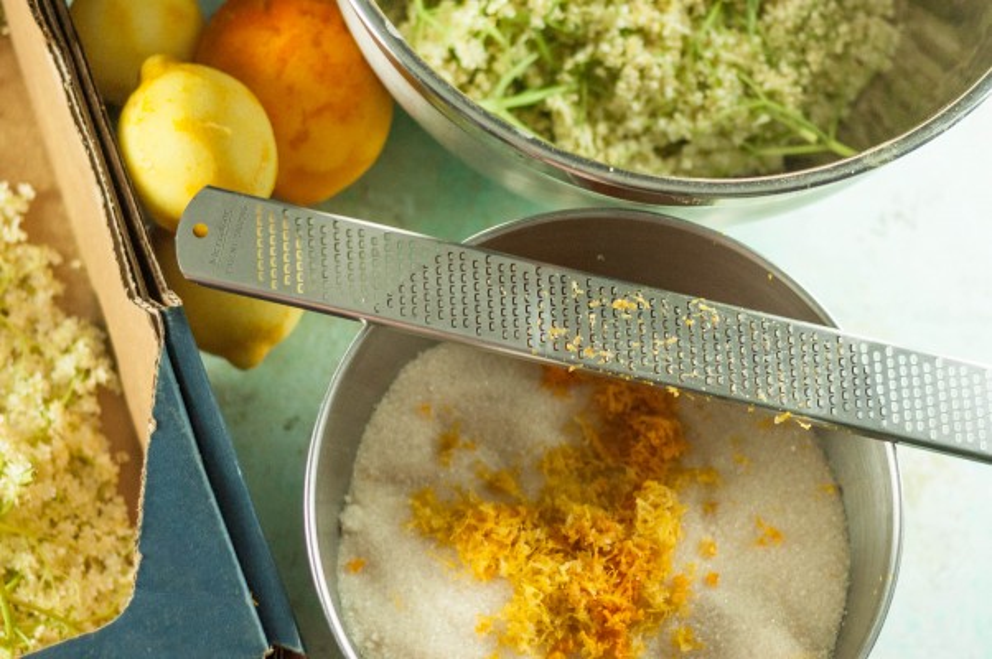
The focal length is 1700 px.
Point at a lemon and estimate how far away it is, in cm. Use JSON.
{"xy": [193, 137], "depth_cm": 56.1}
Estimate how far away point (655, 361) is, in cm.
55.1
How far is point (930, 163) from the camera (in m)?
0.661
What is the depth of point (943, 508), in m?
0.643
